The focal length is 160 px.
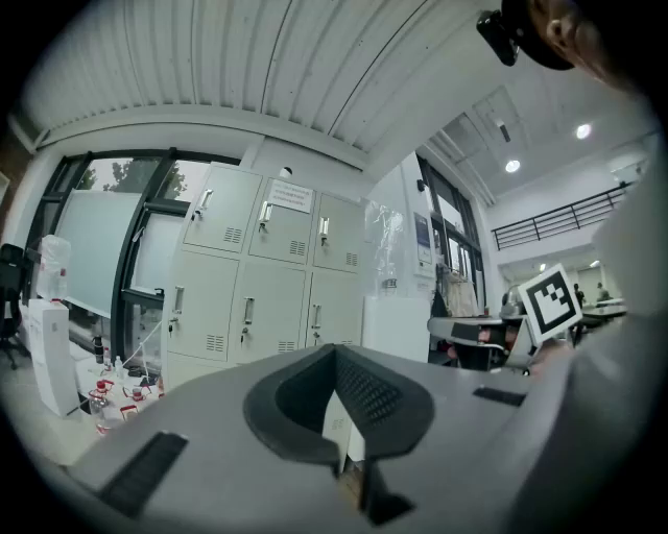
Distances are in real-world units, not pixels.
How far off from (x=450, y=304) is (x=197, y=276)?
2682 millimetres

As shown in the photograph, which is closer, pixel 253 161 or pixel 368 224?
pixel 368 224

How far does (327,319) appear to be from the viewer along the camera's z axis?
0.716 meters

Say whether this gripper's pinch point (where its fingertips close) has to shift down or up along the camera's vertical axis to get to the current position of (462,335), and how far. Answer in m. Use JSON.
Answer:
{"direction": "down", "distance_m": 0.030}

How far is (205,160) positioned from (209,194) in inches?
51.86

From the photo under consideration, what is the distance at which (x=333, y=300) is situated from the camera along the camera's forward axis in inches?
29.38

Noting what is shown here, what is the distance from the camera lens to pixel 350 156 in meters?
1.492

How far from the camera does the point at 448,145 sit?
114.77 inches

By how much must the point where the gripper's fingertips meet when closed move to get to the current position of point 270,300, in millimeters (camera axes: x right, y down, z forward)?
(-265, 91, 521)

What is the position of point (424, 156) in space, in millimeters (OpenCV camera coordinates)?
(2358, -2819, 3238)

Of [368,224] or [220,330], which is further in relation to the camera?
[368,224]

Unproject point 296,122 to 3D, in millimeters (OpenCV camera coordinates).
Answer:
(-363, -1485, 1271)

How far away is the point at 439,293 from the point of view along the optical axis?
178.0 cm

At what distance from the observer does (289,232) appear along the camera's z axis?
71.8cm

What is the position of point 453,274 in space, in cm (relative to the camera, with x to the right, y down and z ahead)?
(173.6, 11.9, 194.2)

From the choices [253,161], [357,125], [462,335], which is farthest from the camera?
[357,125]

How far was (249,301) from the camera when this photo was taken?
1.948 ft

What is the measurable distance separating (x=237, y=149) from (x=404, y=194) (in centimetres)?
210.4

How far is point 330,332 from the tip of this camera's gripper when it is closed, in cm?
65.4

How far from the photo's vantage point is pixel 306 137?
1.295 m

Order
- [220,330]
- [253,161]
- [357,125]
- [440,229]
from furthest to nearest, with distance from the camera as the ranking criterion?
1. [440,229]
2. [357,125]
3. [253,161]
4. [220,330]

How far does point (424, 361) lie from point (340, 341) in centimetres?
66.7

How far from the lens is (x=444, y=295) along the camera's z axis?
1.855m

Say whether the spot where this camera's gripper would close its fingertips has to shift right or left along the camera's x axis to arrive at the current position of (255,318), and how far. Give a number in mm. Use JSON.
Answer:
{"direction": "left", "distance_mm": 322}

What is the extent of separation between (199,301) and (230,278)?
0.510 ft

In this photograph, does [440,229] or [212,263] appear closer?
[212,263]

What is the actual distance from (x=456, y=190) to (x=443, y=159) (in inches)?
52.92
